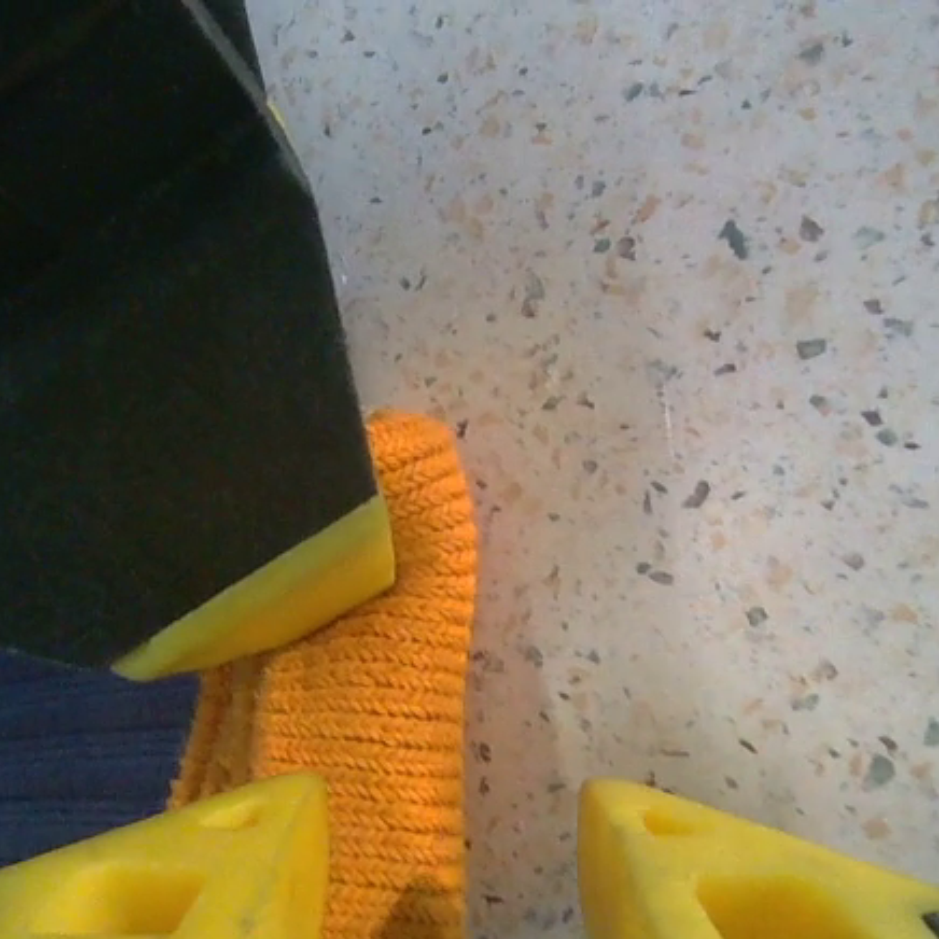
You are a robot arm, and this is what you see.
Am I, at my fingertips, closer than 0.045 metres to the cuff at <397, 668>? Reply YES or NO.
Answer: YES
